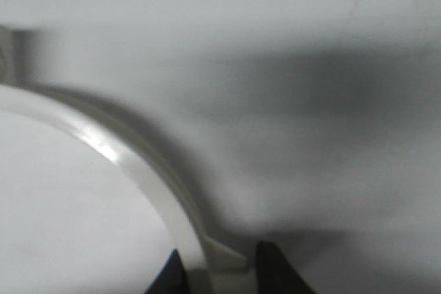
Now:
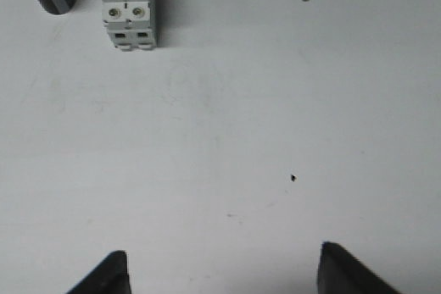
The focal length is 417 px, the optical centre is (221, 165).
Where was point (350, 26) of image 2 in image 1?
out of view
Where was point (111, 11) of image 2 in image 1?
out of view
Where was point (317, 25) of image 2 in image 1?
out of view
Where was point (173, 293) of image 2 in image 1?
out of view
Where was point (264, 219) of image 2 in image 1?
out of view
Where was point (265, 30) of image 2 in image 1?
out of view
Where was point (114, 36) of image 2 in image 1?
out of view
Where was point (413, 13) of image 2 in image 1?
out of view
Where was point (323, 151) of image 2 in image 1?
out of view
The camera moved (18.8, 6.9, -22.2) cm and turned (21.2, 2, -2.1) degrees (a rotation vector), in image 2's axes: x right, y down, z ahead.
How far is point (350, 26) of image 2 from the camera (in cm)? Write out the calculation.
Same point in image 1: out of view, so can't triangulate
Estimated depth ≈ 37.2 cm
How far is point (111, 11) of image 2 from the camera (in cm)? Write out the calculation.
Same point in image 1: out of view, so can't triangulate
Estimated depth ≈ 32.0 cm
